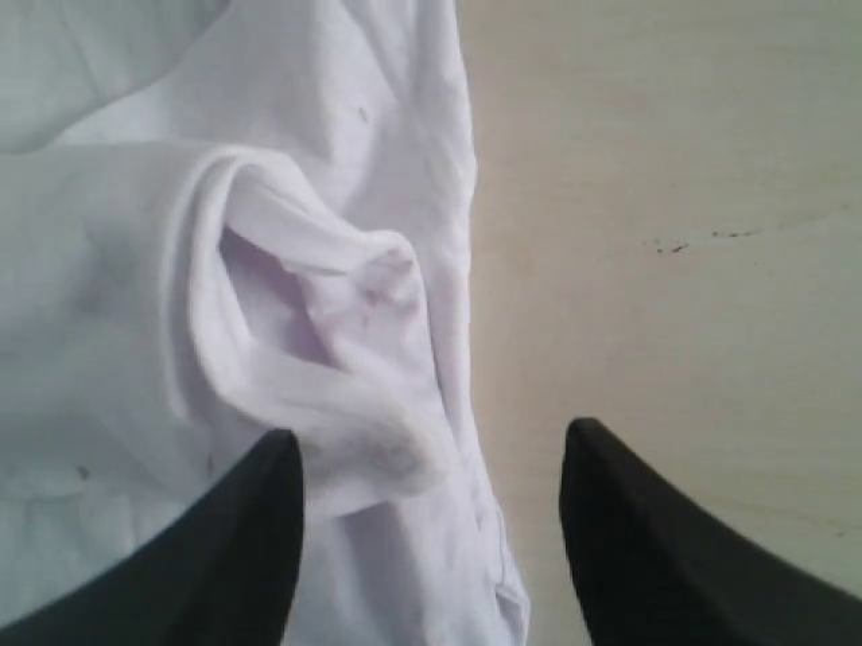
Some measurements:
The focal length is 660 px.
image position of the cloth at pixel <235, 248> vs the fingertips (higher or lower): higher
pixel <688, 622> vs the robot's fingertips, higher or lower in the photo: lower
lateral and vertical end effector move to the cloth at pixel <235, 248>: left 5 centimeters and up 2 centimeters
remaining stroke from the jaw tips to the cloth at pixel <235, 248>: 7 centimeters
